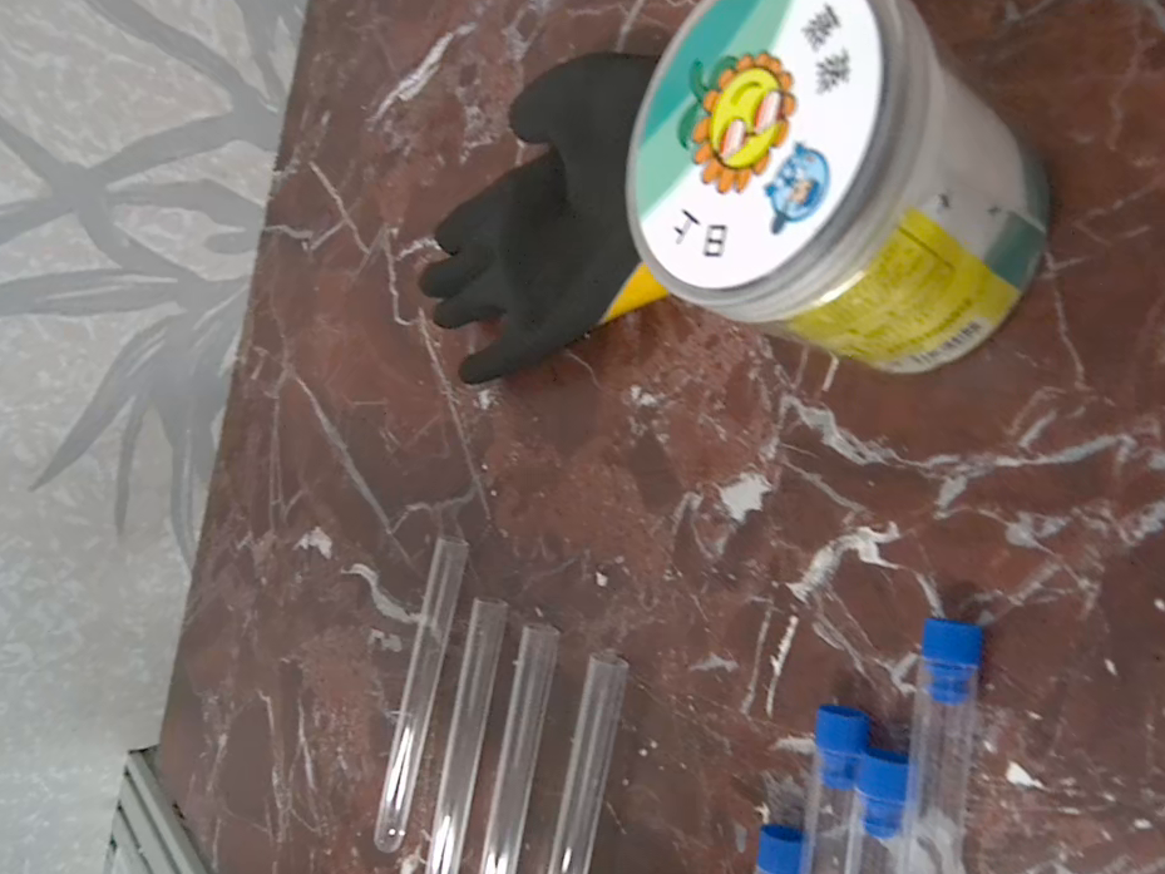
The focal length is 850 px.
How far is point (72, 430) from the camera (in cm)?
67.6
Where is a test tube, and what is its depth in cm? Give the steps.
Pixel: (442, 594)
Edges: (384, 852), (453, 538)
Span in the image = √((453 − 384)² + (852 − 538)²) = 321 px
True span ≈ 15.3 cm
Depth = focal length × true span ÷ span in the image = 850 × 15.3 ÷ 321 = 40.5 cm
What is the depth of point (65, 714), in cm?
70.6
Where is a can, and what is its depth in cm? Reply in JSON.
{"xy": [834, 187], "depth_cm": 18.5}
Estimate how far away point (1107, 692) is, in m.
0.21
